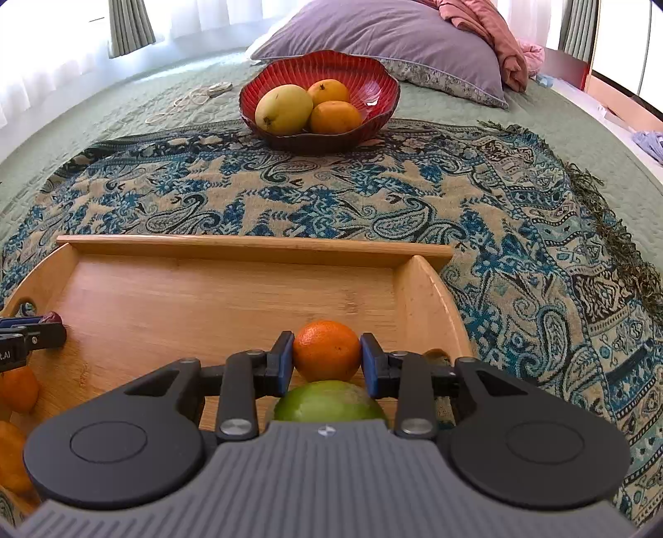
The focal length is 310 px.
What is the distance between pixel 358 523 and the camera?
3.3 cm

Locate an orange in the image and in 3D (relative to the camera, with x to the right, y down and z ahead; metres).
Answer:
(327, 350), at (-0.001, 0.035, 0.124)

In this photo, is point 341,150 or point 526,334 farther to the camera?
point 341,150

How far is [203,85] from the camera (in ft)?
2.252

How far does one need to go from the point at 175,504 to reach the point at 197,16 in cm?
175.2

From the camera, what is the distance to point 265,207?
28.6 centimetres

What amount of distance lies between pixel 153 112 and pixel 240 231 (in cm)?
56.0

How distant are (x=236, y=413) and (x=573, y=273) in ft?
0.908

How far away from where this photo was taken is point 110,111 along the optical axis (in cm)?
68.9

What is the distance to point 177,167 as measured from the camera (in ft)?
1.145

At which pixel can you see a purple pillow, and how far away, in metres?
(373, 29), 0.587 metres

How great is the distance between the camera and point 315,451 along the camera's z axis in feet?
0.164

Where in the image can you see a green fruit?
[327, 404]

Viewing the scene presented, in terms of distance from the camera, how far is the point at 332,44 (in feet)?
2.085

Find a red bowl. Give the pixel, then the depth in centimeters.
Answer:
(365, 78), 39.3 centimeters

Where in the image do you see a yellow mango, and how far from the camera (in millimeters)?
(284, 108), 339 millimeters

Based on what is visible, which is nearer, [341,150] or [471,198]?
[471,198]

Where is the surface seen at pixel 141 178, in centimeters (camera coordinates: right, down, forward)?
(-24.0, -11.0, 33.4)

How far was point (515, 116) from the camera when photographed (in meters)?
0.498

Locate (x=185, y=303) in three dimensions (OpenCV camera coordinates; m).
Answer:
(-0.104, 0.028, 0.205)

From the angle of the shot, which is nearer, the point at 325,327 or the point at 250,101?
the point at 325,327

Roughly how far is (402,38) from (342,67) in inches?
12.35
